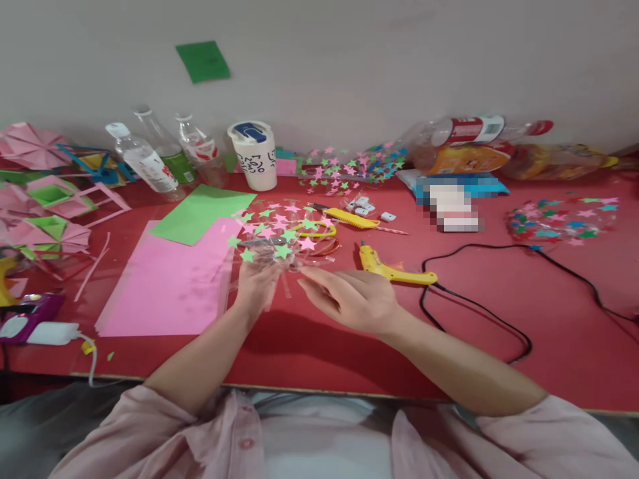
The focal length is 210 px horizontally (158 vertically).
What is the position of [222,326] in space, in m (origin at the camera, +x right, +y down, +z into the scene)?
(-0.132, 0.157, 0.267)

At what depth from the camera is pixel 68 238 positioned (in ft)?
1.071

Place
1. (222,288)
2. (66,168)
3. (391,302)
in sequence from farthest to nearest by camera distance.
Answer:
(66,168) → (222,288) → (391,302)

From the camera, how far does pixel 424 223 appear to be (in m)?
0.493

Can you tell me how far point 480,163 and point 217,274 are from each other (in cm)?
63.1

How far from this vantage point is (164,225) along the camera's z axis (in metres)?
0.425

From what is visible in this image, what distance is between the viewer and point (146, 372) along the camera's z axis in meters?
0.277

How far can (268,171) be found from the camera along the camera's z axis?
0.454 meters

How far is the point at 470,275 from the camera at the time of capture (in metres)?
0.434

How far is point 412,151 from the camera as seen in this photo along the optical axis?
552mm

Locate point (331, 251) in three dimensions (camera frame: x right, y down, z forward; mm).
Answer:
(20, 31, 435)

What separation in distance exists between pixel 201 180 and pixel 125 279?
34.6cm

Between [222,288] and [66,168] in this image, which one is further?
[66,168]

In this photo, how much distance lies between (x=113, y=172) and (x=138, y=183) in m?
0.062

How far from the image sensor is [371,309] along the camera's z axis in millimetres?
189

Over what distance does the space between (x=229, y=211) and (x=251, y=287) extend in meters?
0.285

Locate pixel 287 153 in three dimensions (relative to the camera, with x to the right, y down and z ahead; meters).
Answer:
(-0.081, -0.285, 0.518)

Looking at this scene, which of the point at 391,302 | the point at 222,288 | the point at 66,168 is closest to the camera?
the point at 391,302

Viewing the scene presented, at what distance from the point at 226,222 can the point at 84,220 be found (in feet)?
1.224

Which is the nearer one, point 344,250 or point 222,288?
point 222,288

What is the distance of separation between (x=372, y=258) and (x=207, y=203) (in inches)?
16.04

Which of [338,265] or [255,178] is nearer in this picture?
[338,265]

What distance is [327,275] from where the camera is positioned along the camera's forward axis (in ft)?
0.648
